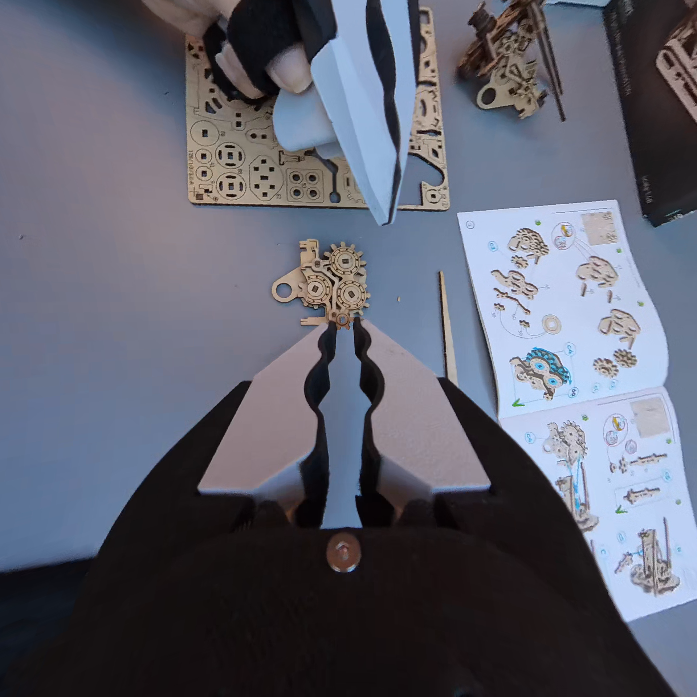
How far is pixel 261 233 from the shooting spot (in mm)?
197

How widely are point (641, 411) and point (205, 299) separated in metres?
0.32

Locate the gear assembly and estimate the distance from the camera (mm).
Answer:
[327, 283], 188 mm

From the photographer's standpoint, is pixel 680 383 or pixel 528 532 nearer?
pixel 528 532

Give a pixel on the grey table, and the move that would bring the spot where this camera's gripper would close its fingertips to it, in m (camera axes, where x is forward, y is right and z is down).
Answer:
(113, 301), offset (0.027, -0.143, -0.016)

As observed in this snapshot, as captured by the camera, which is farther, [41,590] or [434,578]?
[41,590]

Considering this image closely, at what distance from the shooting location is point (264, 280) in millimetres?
194

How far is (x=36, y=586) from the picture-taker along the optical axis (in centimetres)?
14.9

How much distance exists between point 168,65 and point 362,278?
195 millimetres

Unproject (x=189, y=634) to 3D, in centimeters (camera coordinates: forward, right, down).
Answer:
(4.1, -2.3, 4.1)

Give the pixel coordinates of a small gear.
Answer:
[342,320]

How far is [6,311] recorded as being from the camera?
17.1cm

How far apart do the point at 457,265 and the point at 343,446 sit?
152 millimetres

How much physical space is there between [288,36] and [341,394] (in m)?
0.17

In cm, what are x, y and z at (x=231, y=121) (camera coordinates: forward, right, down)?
(19.9, -7.9, -15.4)

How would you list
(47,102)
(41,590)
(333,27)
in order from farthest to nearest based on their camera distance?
(47,102)
(41,590)
(333,27)

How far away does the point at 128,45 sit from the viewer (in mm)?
195

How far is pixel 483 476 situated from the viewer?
6.6 cm

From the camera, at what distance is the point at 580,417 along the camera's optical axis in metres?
0.21

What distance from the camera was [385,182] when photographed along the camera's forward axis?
12.9 cm
